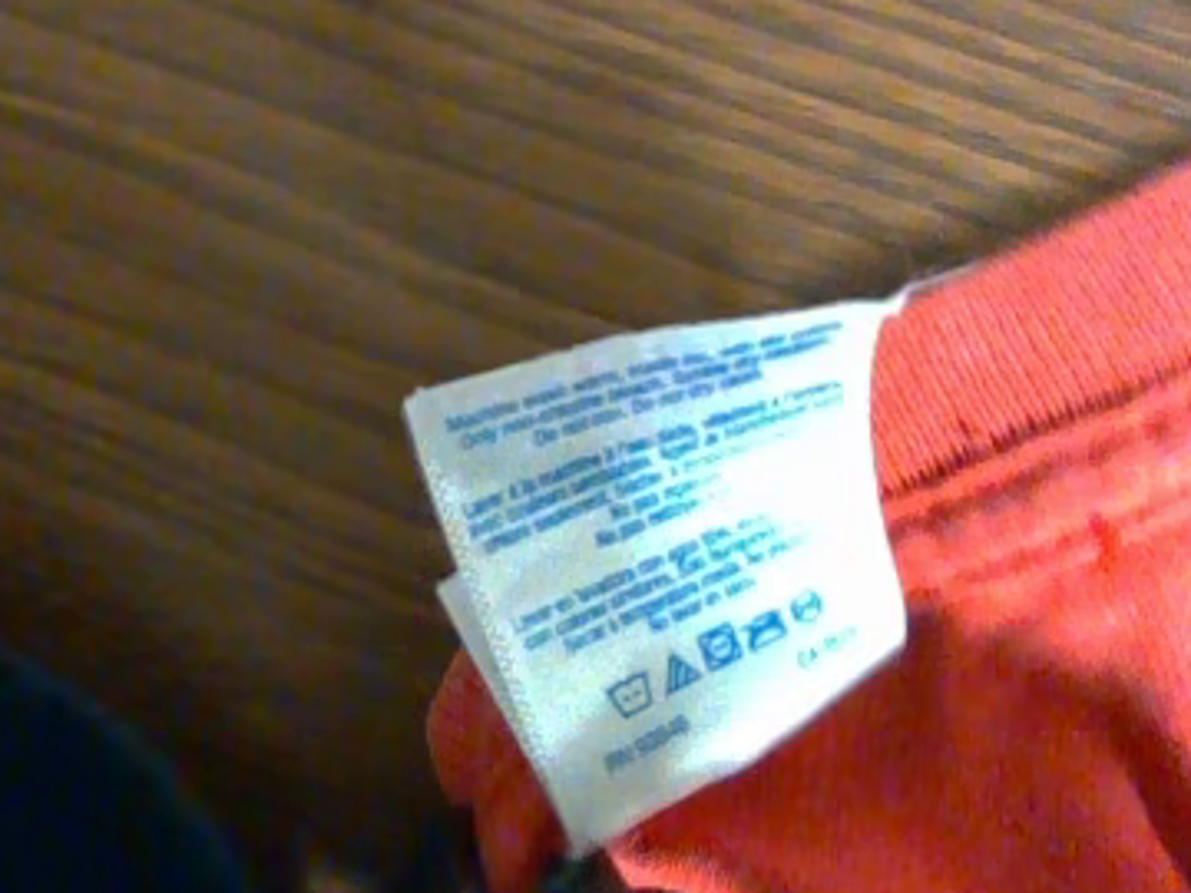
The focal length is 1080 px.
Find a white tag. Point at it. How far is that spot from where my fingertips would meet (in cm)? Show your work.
Where the fingertips would meet: at (512, 861), depth ~ 9.5 cm
White tag: at (669, 596), depth ~ 9.1 cm
Forward = object depth - fingertip depth = 9.1 - 9.5 = -0.4 cm
Right of the fingertips ~ 1.3 cm
Down from the fingertips ~ -2.4 cm
Total distance = sqrt(forward**2 + right**2 + down**2) = sqrt((-0.4)**2 + 1.3**2 + (-2.4)**2) = 2.8 cm
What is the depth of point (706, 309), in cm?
9.7
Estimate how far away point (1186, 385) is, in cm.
9.1
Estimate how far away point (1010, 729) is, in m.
0.095
